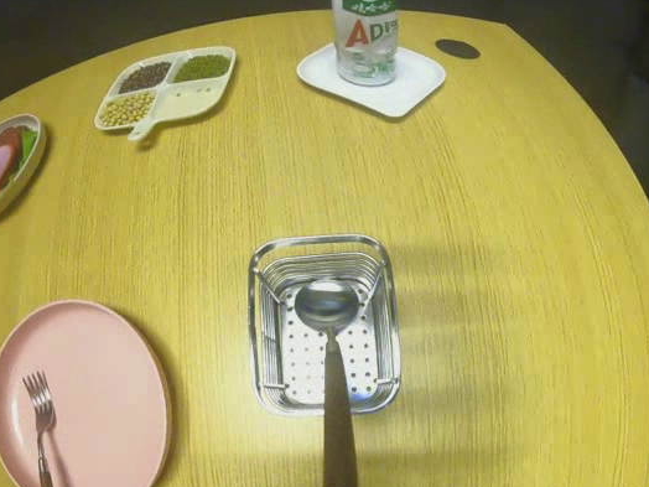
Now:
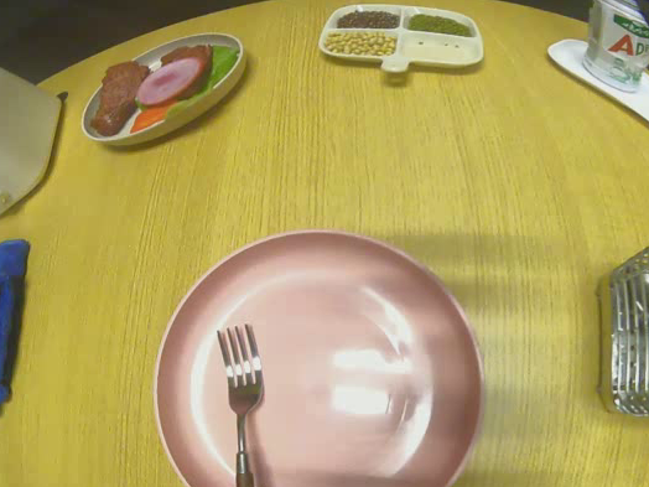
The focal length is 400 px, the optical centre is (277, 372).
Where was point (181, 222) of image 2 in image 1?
[0, 297]
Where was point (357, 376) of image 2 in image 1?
[105, 400]
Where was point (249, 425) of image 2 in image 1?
[48, 440]
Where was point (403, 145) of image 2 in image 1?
[137, 210]
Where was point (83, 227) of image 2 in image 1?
out of view
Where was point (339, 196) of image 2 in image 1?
[91, 264]
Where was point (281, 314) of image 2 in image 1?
[57, 361]
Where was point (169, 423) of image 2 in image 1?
[3, 446]
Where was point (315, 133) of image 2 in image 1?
[80, 210]
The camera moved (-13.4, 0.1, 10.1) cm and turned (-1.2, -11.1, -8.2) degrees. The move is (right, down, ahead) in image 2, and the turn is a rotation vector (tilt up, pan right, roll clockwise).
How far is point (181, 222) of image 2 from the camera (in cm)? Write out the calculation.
Match in image 1: (0, 297)
Lens distortion: too large to triangulate
Estimated depth ≈ 29.9 cm
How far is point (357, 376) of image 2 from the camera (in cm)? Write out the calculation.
Match in image 1: (105, 400)
Lens distortion: too large to triangulate
Estimated depth ≈ 24.2 cm
